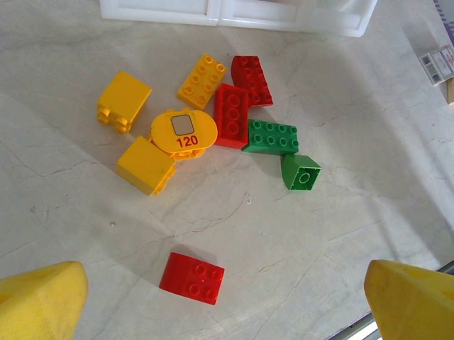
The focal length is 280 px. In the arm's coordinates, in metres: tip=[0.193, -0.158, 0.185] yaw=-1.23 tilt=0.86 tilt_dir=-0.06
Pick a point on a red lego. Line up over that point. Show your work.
Red lego: at (189, 278)
Spot straight below the gripper: (142, 268)
Offset right in the image ≈ 0.037 m
Offset up in the image ≈ -0.008 m
Image right, in the arm's axes = (cos(yaw), sin(yaw)) = (cos(-1.23), sin(-1.23)) = (0.334, -0.942)
Image up, in the arm's axes = (-sin(yaw), cos(yaw)) = (0.942, 0.334)
Move = offset right × image right + offset up × image up = 0.037 × (0.334, -0.942) + (-0.008) × (0.942, 0.334) = (0.005, -0.038) m
Target = tip + move = (0.193, -0.158) + (0.005, -0.038) = (0.198, -0.196) m
Distance to move = √(0.005² + (-0.038)²) = 0.038 m
Lined up to begin with (within 0.02 m)? 0.038 ≥ 0.02, so no
